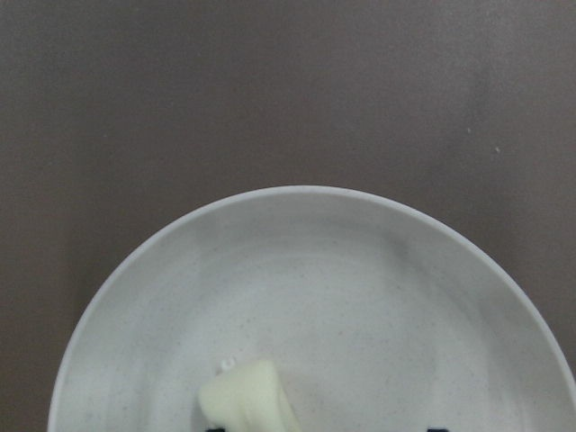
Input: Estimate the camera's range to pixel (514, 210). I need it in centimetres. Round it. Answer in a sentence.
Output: Looking through the camera, pixel (514, 210) is about 18 centimetres away.
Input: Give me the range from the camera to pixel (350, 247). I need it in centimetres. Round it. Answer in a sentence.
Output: The camera is separated from pixel (350, 247) by 17 centimetres.
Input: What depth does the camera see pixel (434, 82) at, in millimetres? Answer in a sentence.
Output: The depth of pixel (434, 82) is 183 millimetres.
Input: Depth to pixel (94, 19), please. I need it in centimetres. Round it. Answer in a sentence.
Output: The camera sees pixel (94, 19) at a depth of 20 centimetres.
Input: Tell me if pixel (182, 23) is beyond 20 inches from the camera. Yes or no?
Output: no
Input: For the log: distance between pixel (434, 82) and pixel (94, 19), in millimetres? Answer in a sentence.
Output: Between pixel (434, 82) and pixel (94, 19), the distance is 164 millimetres.
